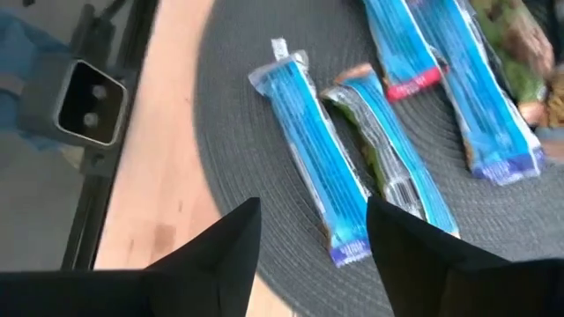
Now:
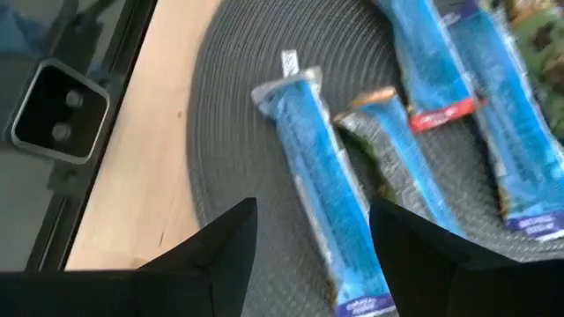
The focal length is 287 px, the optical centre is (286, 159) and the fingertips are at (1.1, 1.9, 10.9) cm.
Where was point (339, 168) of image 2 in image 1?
[327, 134]
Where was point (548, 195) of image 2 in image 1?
[503, 144]
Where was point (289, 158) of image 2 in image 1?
[284, 129]
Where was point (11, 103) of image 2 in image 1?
[53, 96]
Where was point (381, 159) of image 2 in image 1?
[361, 124]
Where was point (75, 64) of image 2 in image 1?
[95, 62]
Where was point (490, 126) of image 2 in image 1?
[453, 89]
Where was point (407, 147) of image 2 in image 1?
[384, 113]
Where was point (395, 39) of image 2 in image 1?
[369, 21]
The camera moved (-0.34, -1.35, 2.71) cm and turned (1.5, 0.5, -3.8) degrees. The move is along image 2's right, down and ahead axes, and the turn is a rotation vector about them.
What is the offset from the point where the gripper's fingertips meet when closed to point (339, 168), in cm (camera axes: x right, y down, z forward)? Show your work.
Match in image 1: (327, 134)
Lens distortion: small
Corrected for the turn = (327, 134) rotated by (-1.5, -0.5, 3.8) degrees = (326, 144)
Disparity in y = 144 - 168 = -24 px
Pixels from centre = 144 - 159 = -15 px
Depth = (focal length * move down - pixels from centre * move ahead) / disparity = (287 * (-1.35) - (-15) * 2.71) / (-24) = (-387.45 - (-40.65)) / (-24) = -346.8 / (-24) = 14.5 cm
Right of the camera = (x - centre x) * depth / focal length = (339 - 286) * 14.5 / 287 = 2.7 cm
Down from the camera = (y - centre y) * depth / focal length = (168 - 159) * 14.5 / 287 = 0.5 cm
From the fingertips = (right, down, depth) - fingertips = (2.7, 0.5, 14.5) - (1.1, 1.9, 10.9) = (1.6, -1.4, 3.6) cm
If I closed now, would that point be between the fingertips? no
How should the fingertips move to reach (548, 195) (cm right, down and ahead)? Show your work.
Match in image 1: (503, 144)
Lens distortion: small
Corrected for the turn = (503, 144) rotated by (-1.5, -0.5, 3.8) degrees = (499, 166)
Disparity in x = 499 - 548 = -49 px
Pixels from centre = 499 - 286 = 213 px
Depth = (focal length * move right - pixels from centre * move ahead) / disparity = (287 * (-0.34) - 213 * 2.71) / (-49) = (-97.58 - 577.23) / (-49) = -674.81 / (-49) = 13.8 cm
Right of the camera ≈ 12.8 cm
Down from the camera ≈ 1.8 cm
From the fingertips = (right, down, depth) - fingertips = (12.8, 1.8, 13.8) - (1.1, 1.9, 10.9) = (11.7, -0.1, 2.9) cm
If I closed now, would that point be between the fingertips? no
